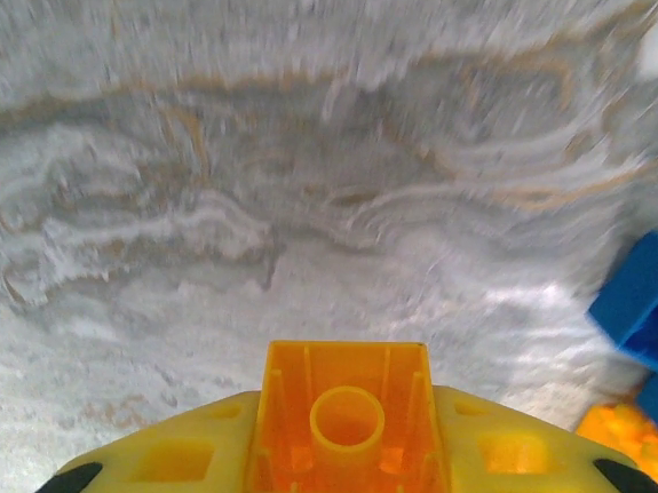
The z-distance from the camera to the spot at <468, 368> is 0.15 m.
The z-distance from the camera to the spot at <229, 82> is 0.13 m.
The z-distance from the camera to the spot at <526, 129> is 0.12 m.
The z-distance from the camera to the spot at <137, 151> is 0.14 m.
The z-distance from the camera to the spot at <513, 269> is 0.14 m.
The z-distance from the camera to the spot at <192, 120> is 0.13 m.
